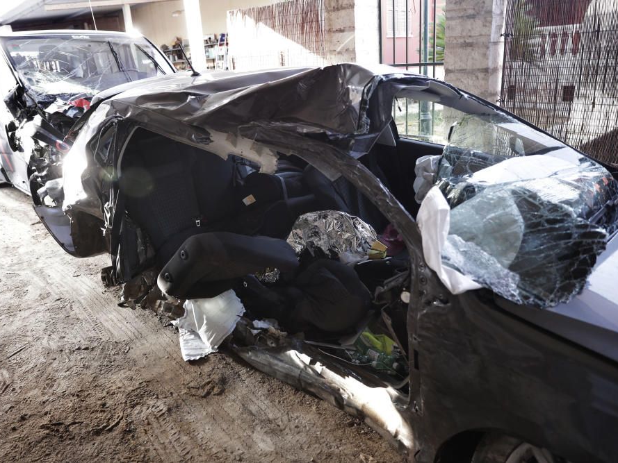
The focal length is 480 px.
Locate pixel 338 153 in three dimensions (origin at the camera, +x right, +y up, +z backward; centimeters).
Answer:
(11, 30, -186)

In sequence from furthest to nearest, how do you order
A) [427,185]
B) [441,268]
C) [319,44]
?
[319,44] → [427,185] → [441,268]

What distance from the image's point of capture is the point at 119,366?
2822 mm

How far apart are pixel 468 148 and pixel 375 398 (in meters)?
1.32

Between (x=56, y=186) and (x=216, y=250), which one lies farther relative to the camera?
(x=56, y=186)

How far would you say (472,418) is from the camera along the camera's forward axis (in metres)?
1.52

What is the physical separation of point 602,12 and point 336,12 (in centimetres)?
311

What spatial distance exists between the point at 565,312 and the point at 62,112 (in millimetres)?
4181

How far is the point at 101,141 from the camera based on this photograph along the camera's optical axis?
8.85ft

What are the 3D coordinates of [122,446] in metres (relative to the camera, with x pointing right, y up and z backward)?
(-0.88, -1.01, -2.25)

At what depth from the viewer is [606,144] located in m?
4.78

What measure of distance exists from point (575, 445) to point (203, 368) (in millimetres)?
1980

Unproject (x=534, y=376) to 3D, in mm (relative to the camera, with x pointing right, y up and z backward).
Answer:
(625, -404, -1365)

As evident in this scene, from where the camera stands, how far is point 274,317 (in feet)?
8.65

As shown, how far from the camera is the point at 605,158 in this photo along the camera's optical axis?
481 cm

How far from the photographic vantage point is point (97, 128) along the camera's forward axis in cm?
264

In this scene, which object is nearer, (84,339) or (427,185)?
(427,185)

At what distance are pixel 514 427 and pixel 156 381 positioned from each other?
1939 mm

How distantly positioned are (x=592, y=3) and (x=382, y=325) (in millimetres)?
3893

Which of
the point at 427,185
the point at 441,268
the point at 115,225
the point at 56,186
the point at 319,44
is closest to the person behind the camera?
the point at 441,268

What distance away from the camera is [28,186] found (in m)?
4.63

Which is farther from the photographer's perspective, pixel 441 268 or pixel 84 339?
pixel 84 339

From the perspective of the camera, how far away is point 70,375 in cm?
276
